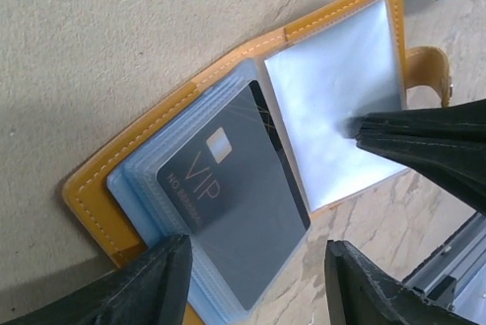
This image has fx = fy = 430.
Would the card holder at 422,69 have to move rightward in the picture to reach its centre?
No.
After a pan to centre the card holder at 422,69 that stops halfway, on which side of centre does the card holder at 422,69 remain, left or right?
Right.
